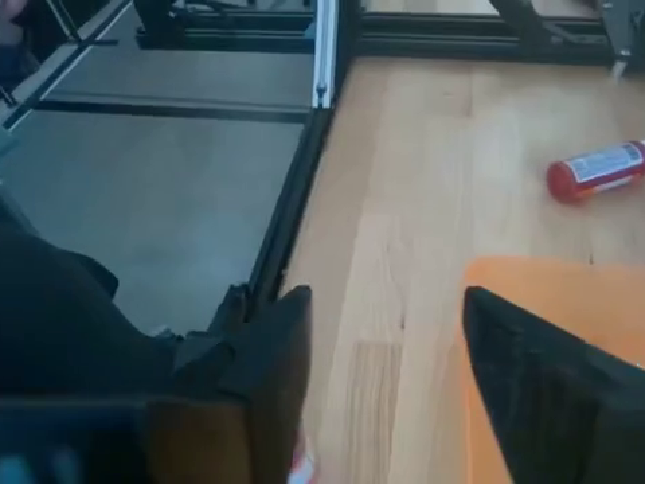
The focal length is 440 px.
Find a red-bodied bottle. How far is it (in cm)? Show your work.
Location: (609, 166)
Edge pixels: (606, 148), (617, 187)
Span in the image = sqrt((617 - 606)^2 + (187 - 148)^2) = 41 px
True span ≈ 3.4 cm
Depth = focal length * true span / span in the image = 440 * 3.4 / 41 = 36.5 cm
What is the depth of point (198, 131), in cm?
178.1
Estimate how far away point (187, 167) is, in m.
1.651
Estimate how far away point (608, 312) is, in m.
0.305
